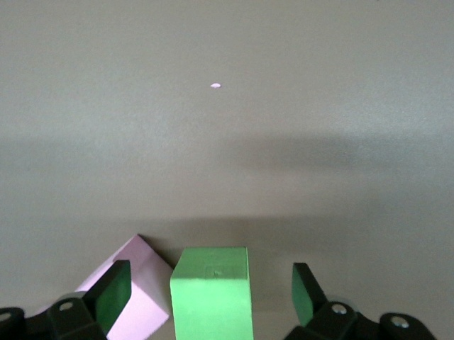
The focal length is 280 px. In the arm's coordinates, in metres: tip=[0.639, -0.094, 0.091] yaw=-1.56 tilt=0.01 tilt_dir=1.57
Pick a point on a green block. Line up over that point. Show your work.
Green block: pixel (210, 288)
Where the gripper would land: (219, 229)
Gap right in the image: about -0.005 m
Gap up in the image: about -0.028 m
Image right, in the arm's axes = (cos(yaw), sin(yaw)) = (cos(-1.56), sin(-1.56)) = (0.011, -1.000)
Image up, in the arm's axes = (-sin(yaw), cos(yaw)) = (1.000, 0.011)
Move = gap right * image right + gap up * image up = -0.005 * (0.011, -1.000) + (-0.028) * (1.000, 0.011) = (-0.028, 0.005) m
Goal = tip + move = (0.639, -0.094) + (-0.028, 0.005) = (0.611, -0.089) m
Length of the move = sqrt((-0.028)^2 + 0.005^2) = 0.028 m
Lined up to begin with (within 0.02 m)? 0.028 >= 0.02, so no
